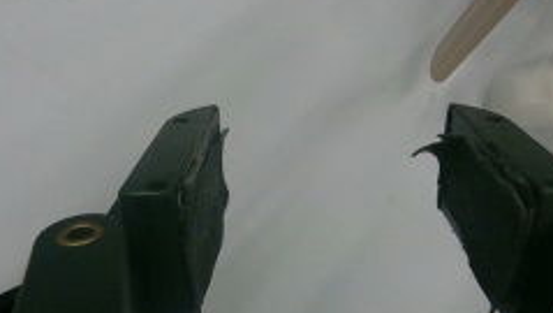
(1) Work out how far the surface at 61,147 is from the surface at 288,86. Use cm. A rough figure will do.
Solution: ~9 cm
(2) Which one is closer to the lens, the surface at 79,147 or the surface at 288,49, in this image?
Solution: The surface at 79,147
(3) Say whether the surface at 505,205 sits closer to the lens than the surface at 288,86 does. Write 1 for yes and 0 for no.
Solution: 1
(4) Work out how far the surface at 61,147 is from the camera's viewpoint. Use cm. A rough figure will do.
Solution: ~19 cm
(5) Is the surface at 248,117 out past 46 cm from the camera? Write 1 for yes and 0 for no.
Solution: 0
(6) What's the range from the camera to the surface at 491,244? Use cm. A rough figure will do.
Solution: ~9 cm
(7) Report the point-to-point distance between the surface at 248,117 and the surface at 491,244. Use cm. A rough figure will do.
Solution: ~13 cm
